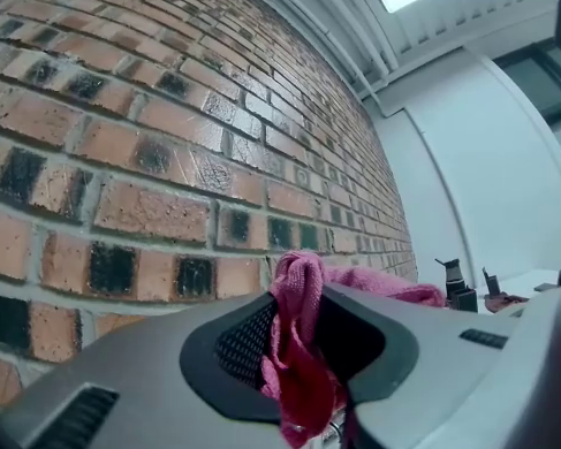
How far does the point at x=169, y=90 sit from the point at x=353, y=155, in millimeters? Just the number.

640

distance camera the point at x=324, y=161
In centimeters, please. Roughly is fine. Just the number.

43

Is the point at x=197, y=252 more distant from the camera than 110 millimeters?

yes

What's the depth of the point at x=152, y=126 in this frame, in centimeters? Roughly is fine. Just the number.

16

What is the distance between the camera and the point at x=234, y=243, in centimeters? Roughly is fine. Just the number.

21

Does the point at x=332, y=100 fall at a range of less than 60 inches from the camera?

yes

